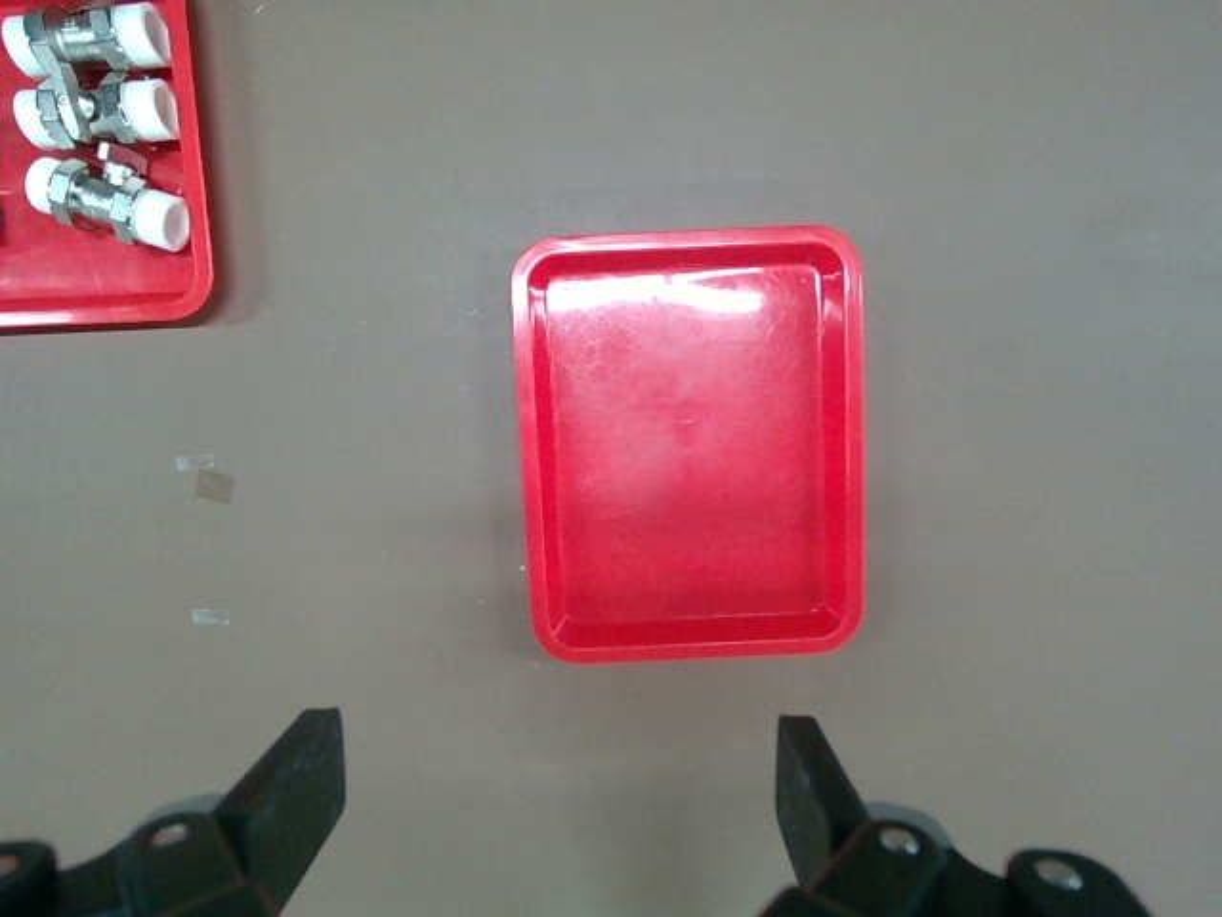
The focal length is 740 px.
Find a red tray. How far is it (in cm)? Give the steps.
Location: (690, 470)
Opposite edges: (684, 232), (703, 658)
Size in pixels = √((703 - 684)² + (658 - 232)²) = 426 px
Physical size ≈ 33.0 cm
Depth = focal length · physical size / size in pixels = 740 · 33.0 / 426 = 57.3 cm
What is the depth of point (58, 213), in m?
0.537
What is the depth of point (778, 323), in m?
0.585
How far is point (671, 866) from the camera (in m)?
0.646
